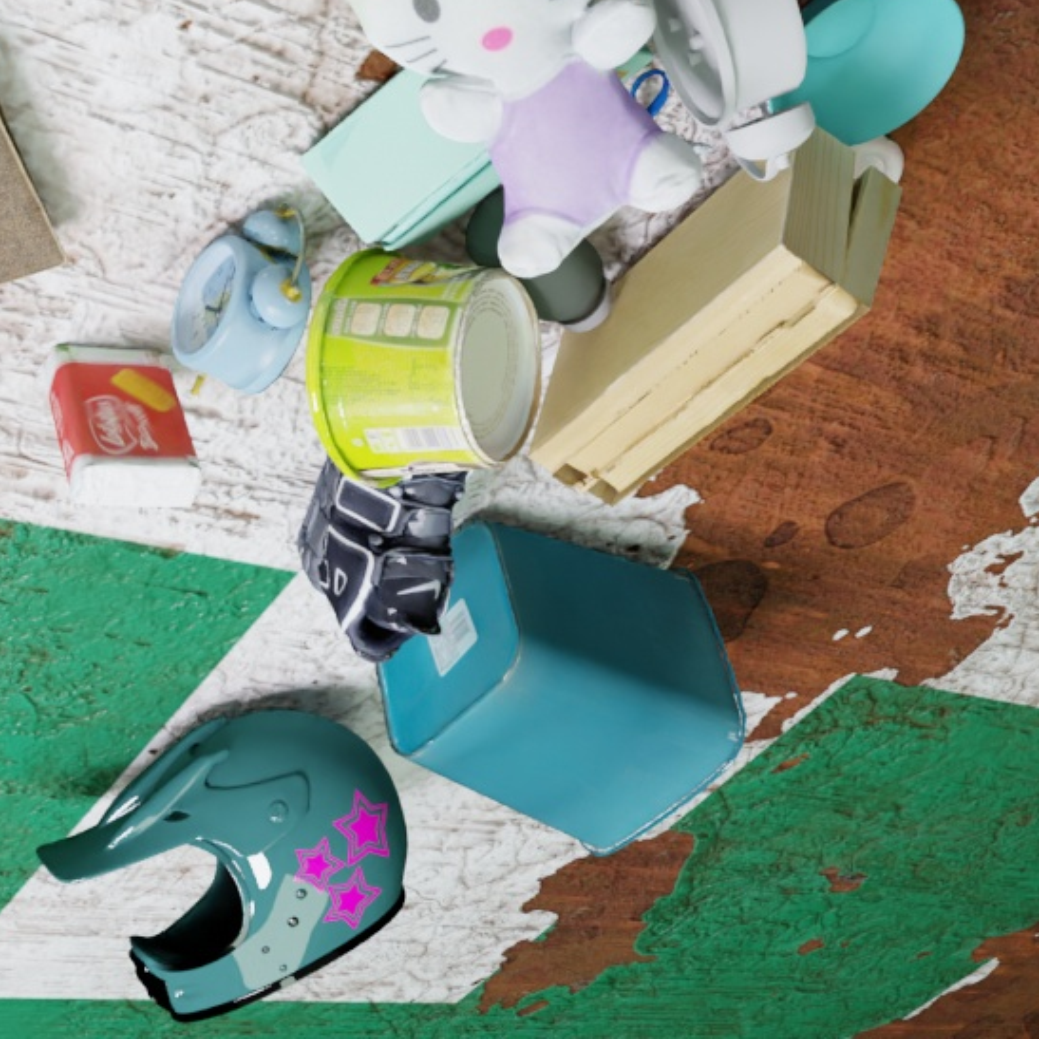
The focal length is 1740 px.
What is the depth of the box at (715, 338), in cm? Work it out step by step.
Endpoints: (530, 458), (885, 175)
Physical size ≈ 28.0 cm
Size in the image = √((885 − 530)² + (458 − 175)²) = 454 px
Depth = focal length × physical size / size in the image = 1740 × 28.0 / 454 = 107.3 cm
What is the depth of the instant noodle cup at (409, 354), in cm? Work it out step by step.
Endpoints: (305, 367), (541, 367)
Physical size ≈ 14.2 cm
Size in the image = 541 − 305 = 236 px
Depth = focal length × physical size / size in the image = 1740 × 14.2 / 236 = 104.7 cm
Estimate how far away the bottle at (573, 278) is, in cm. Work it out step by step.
Endpoints: (476, 204), (606, 315)
Physical size ≈ 10.7 cm
Size in the image = √((606 − 476)² + (315 − 204)²) = 171 px
Depth = focal length × physical size / size in the image = 1740 × 10.7 / 171 = 108.9 cm
